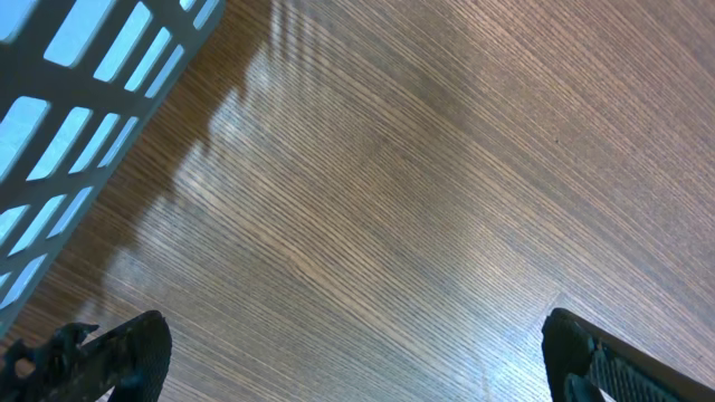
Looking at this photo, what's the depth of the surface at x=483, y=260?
24.1 cm

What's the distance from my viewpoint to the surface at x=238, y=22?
20.7 cm

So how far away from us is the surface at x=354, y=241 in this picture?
22.7 cm

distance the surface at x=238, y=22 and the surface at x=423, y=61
11.2 cm

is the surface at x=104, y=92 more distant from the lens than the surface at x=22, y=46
Yes

